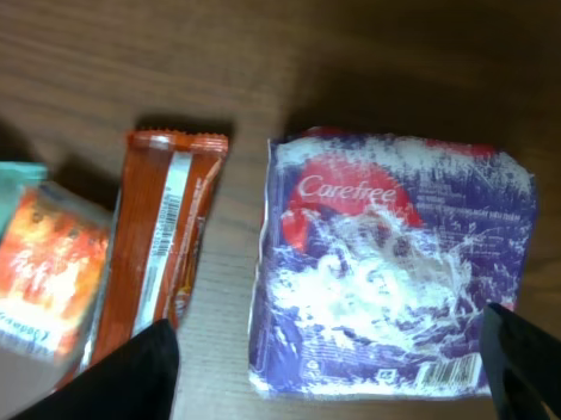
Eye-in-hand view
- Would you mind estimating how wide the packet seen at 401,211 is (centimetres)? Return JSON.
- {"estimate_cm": 11.7}
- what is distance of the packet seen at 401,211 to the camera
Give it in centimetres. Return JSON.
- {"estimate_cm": 16.0}
